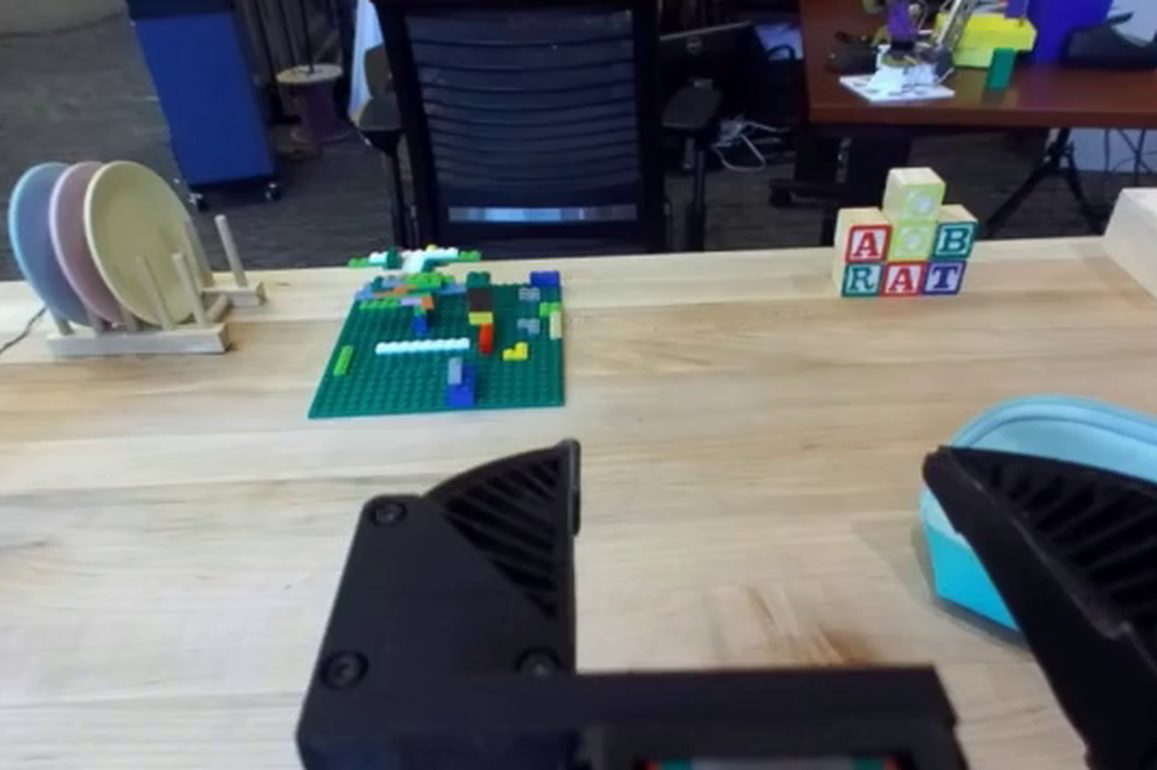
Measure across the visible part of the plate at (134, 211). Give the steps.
Physical size ≈ 11.2 cm
Edge pixels: (133, 165), (142, 319)
Size in the image = √((142 - 133)² + (319 - 165)²) = 154 px
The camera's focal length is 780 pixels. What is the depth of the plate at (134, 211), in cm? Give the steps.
Depth = focal length · physical size / size in the image = 780 · 11.2 / 154 = 56.7 cm
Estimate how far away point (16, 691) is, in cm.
33.7
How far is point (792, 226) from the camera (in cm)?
294.7
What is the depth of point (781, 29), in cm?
336.8
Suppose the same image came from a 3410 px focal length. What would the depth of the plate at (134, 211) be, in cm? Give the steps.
Depth = focal length · physical size / size in the image = 3410 · 11.2 / 154 = 248.0 cm
